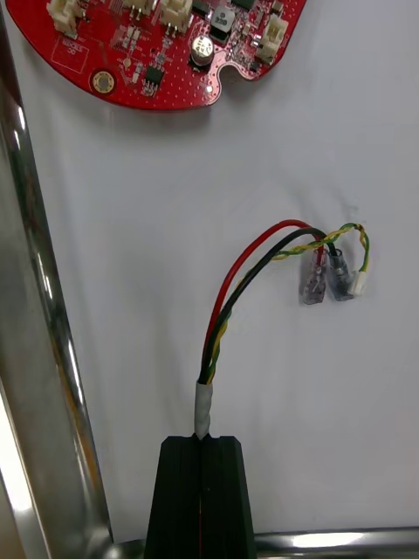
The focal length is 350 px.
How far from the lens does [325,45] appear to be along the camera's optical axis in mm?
109

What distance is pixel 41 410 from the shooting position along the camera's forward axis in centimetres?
13.5

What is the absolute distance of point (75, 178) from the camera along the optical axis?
0.123m

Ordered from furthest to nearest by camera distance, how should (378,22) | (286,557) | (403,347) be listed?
(286,557) > (403,347) > (378,22)

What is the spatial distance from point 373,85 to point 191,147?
0.063 meters

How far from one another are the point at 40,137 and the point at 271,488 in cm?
18.0

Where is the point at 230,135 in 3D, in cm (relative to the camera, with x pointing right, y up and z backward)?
(1.0, 4.9, -11.7)

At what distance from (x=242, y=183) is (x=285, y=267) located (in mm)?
35

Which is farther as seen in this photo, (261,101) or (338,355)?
(338,355)

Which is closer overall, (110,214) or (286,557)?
(110,214)

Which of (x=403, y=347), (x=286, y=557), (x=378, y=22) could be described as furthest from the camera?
(x=286, y=557)

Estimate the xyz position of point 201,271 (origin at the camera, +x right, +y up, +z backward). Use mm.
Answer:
(0, 3, -132)

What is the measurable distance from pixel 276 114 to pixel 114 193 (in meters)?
0.062

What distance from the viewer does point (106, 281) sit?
5.28 inches

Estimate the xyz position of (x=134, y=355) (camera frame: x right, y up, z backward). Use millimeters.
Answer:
(-28, -32, -143)

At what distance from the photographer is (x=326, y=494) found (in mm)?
164

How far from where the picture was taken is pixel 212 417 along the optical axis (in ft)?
0.498

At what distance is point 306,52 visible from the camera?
0.360 feet

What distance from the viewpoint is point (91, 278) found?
13.4 centimetres

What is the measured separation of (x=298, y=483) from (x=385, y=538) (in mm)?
55

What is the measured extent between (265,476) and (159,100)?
16.3 cm

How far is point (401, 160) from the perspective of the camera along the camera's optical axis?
0.390ft

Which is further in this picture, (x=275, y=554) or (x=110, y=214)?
(x=275, y=554)
